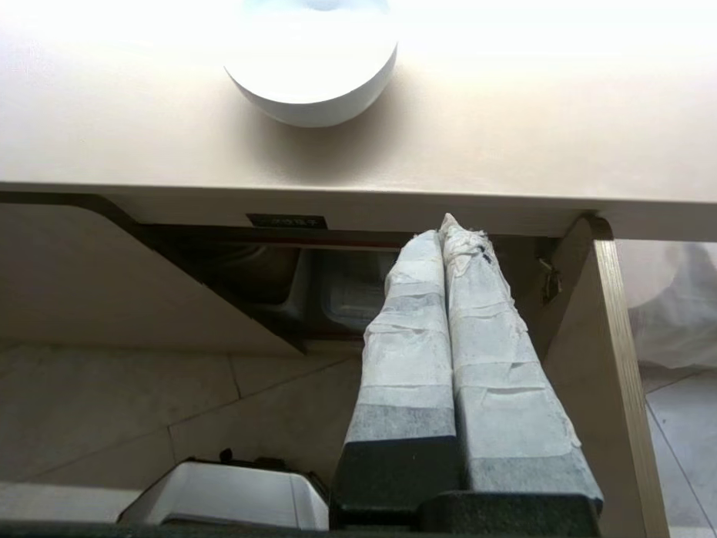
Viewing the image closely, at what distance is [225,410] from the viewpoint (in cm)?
120.8

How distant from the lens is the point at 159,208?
39.8 cm

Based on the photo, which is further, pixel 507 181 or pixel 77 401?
pixel 77 401

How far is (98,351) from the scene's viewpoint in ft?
4.214

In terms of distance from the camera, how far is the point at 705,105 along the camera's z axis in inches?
12.83

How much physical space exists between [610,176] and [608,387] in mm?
145

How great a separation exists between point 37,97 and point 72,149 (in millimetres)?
57

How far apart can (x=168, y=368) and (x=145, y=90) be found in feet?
3.279

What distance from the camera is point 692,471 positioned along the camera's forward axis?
3.428ft

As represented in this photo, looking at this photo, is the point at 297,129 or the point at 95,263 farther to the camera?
the point at 95,263

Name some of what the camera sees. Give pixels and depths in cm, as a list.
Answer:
- dish [313, 55]: 32.3 cm

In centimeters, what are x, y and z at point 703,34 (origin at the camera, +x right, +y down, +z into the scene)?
(25.7, -17.5, 34.3)

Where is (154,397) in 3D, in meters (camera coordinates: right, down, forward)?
(-0.487, 0.309, 1.236)

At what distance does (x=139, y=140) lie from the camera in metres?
0.363

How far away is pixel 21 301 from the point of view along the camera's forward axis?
767 millimetres

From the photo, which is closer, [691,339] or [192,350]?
[691,339]

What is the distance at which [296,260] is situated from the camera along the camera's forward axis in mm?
992

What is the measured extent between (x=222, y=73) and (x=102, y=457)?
113.8cm
